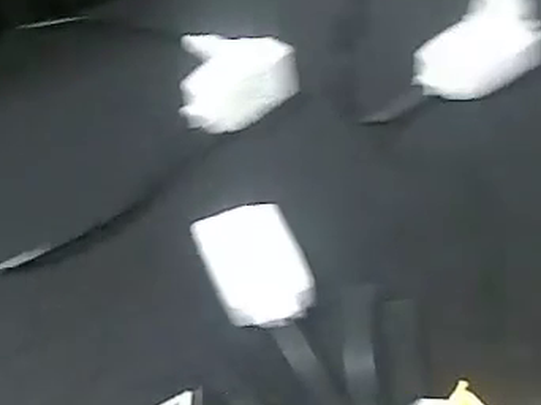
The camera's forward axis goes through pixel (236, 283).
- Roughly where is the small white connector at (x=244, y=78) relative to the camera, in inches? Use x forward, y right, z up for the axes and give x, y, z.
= (13.8, 0.2, 3.9)
